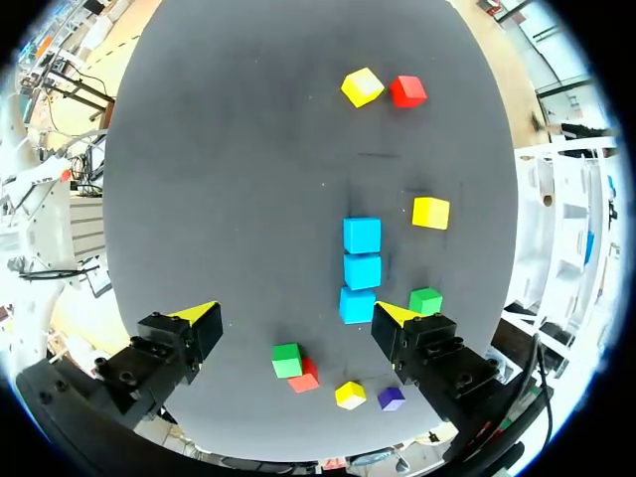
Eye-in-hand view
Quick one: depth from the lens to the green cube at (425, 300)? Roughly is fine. Maybe 0.20 meters.
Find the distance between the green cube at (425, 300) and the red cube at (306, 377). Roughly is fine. Looks like 0.16 meters.
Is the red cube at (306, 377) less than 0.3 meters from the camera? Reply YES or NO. YES
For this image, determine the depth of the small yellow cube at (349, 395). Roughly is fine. I'd say 0.22 meters.
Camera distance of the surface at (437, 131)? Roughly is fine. Maybe 0.21 meters.
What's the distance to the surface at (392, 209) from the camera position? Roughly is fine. Estimated at 0.21 meters.
